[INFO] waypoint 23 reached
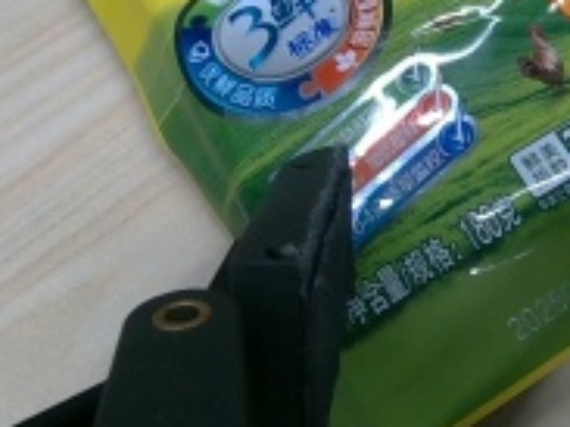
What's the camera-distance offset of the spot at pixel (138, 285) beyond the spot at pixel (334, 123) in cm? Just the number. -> 2.1
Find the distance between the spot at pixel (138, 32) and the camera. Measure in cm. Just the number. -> 14.8
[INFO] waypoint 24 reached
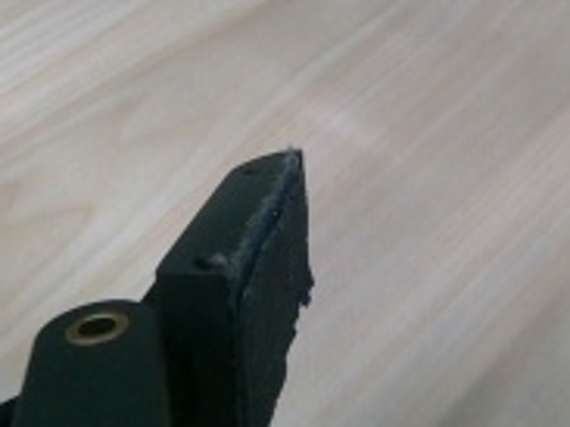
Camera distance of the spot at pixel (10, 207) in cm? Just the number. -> 20.2
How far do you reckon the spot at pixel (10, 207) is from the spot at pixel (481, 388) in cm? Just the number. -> 13.4
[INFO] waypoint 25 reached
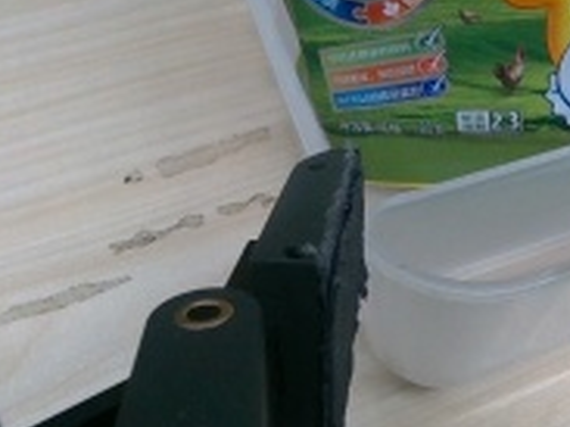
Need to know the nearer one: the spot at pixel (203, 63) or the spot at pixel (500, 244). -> spot at pixel (500, 244)
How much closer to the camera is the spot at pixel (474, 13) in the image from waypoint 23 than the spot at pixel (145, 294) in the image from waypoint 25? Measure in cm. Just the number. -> 10.2
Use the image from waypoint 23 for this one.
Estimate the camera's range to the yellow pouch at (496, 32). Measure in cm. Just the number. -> 11.6
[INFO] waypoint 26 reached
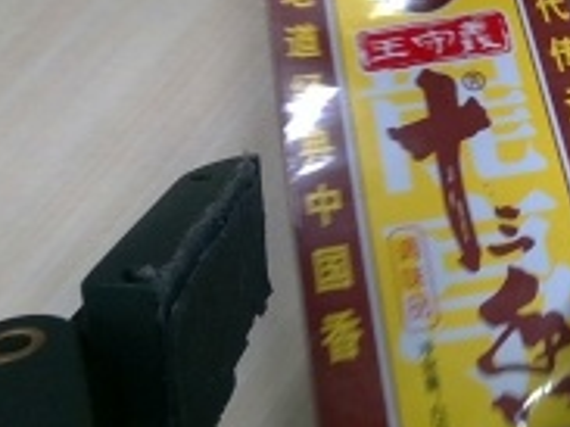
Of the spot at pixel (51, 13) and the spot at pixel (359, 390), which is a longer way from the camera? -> spot at pixel (51, 13)
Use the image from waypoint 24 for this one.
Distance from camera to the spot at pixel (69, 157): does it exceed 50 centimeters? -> no
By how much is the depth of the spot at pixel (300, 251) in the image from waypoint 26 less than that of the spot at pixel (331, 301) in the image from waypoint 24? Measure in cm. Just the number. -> 5.9
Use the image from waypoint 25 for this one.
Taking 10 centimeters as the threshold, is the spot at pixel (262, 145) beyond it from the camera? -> yes
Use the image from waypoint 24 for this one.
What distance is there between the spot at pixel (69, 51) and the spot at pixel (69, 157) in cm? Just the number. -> 4.2
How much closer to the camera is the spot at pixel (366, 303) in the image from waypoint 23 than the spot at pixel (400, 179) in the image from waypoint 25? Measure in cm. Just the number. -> 10.5
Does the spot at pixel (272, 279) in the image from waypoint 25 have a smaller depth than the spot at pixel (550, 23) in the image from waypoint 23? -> yes
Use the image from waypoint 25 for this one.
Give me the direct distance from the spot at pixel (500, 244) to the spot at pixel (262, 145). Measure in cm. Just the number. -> 8.9
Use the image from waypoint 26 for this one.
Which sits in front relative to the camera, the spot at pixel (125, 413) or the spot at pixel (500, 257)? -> spot at pixel (125, 413)
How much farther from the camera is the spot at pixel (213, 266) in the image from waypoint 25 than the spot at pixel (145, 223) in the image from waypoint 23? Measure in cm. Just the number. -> 7.8
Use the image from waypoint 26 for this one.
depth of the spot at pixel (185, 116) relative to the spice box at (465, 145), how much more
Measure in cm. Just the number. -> 3.9
